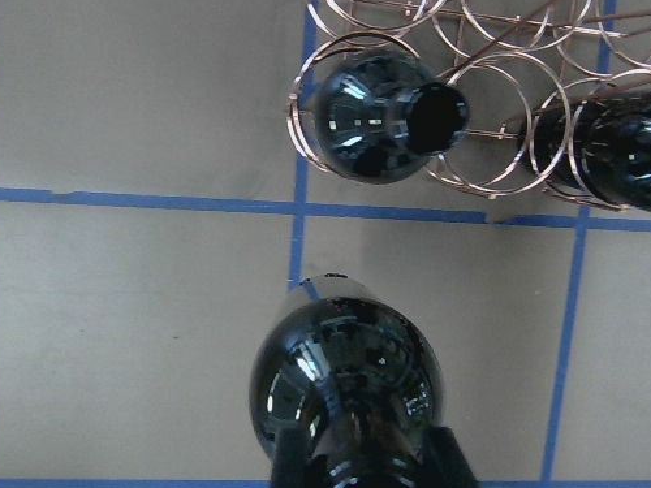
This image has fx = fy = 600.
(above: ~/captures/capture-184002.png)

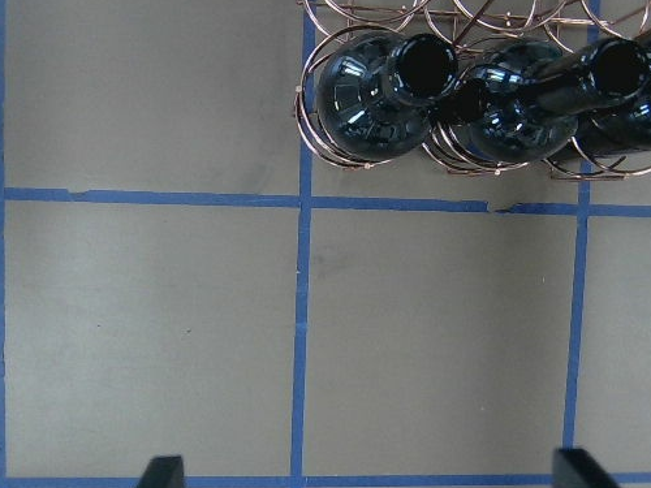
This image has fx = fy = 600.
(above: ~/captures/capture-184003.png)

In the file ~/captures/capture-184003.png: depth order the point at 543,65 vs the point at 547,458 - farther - The point at 547,458.
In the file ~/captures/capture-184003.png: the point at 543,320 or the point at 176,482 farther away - The point at 543,320.
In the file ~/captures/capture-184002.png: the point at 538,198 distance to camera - 498 millimeters.
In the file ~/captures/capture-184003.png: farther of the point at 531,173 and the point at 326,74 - The point at 531,173.
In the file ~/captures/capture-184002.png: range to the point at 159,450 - 502 millimeters.
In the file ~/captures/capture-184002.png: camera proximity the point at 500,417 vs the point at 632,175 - The point at 632,175.
